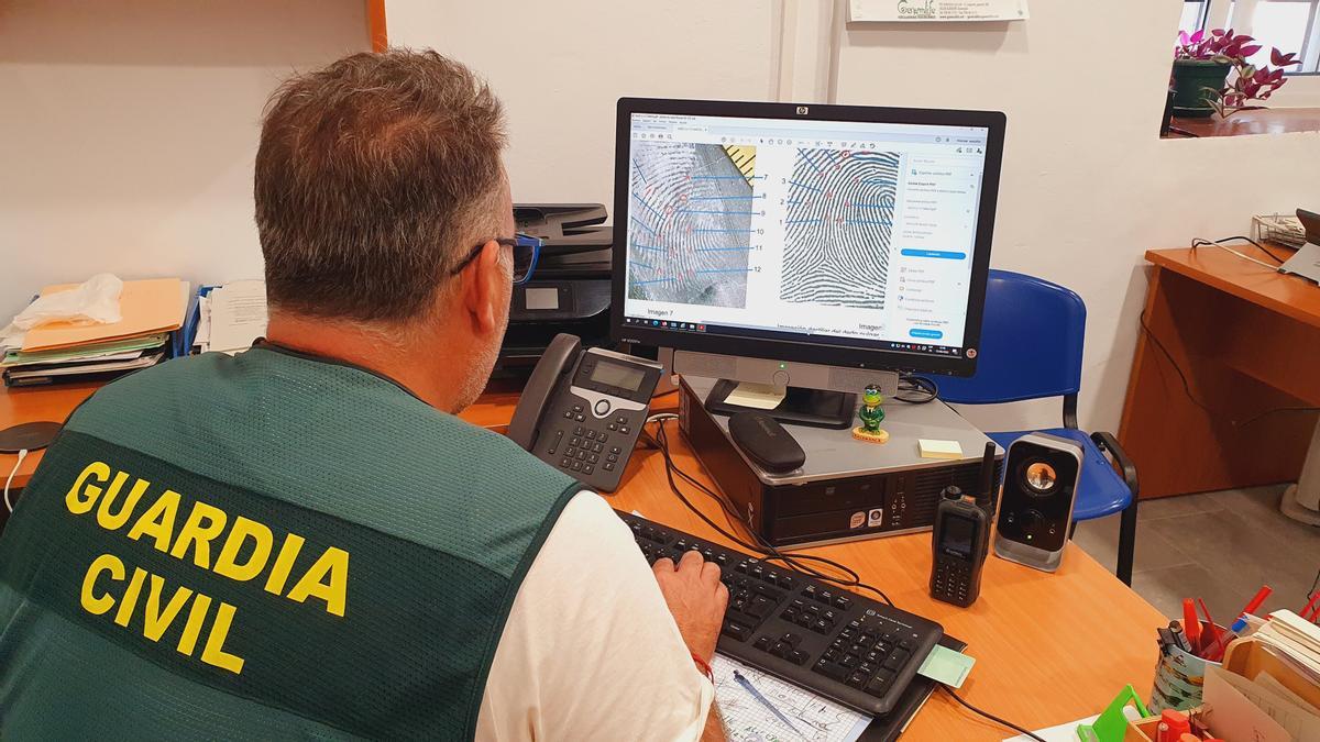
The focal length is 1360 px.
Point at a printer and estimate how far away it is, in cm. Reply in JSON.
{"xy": [560, 283], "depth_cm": 199.2}
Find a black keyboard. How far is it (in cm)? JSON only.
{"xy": [804, 623], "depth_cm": 142.7}
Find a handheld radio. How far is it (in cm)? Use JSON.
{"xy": [963, 539], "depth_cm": 149.0}
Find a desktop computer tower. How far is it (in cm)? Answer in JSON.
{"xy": [837, 474], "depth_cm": 160.6}
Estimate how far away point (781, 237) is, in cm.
172.6
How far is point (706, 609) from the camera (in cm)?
141.3
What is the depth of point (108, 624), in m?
1.104
